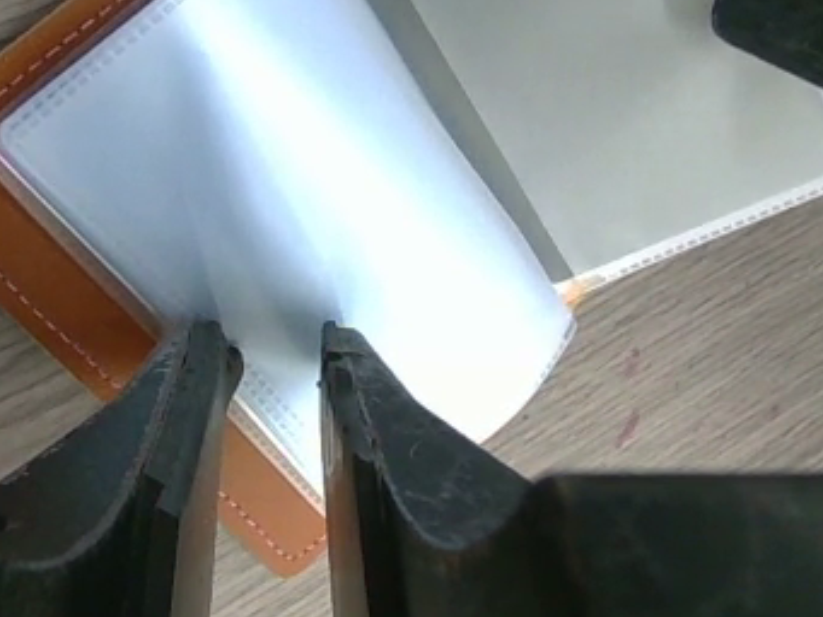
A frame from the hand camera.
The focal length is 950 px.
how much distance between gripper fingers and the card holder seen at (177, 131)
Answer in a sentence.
The gap from the gripper tips to the card holder seen at (177, 131) is around 1.5 in.

